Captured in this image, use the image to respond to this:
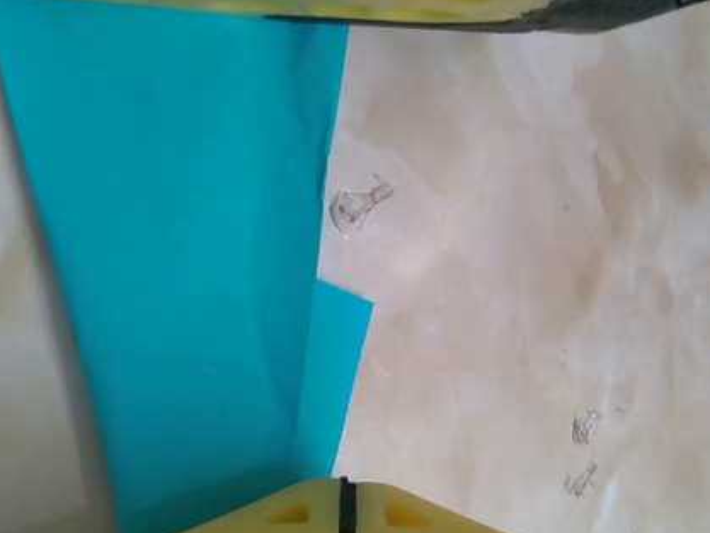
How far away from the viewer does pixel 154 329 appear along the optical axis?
8.5 centimetres

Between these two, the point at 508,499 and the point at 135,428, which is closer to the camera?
the point at 135,428

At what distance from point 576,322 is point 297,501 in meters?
0.083

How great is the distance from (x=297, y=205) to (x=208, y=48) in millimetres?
25

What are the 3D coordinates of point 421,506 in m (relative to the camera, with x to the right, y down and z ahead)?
(0.008, 0.029, 0.082)

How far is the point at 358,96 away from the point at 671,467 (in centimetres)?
11.7

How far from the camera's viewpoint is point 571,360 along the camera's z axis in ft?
0.459

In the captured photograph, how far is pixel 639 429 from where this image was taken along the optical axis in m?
0.153

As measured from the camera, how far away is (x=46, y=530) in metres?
0.075

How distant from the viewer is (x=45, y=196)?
0.079 meters

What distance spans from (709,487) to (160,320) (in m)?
0.152

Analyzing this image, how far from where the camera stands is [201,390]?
88 mm

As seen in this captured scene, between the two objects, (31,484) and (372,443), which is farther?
(372,443)

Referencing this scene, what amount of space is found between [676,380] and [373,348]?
9.7 cm

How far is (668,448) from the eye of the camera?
0.160 metres

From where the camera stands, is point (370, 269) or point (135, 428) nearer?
point (135, 428)

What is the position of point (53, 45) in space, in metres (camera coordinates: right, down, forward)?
(-0.037, -0.027, 0.081)

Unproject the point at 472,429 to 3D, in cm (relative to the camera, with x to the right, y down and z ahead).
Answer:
(2.1, 2.9, 12.0)

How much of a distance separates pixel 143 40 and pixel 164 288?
33 millimetres

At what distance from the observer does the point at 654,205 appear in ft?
0.553

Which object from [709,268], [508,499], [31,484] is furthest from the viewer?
[709,268]

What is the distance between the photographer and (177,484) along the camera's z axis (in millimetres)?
85

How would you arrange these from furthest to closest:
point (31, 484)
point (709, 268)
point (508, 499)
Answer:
1. point (709, 268)
2. point (508, 499)
3. point (31, 484)
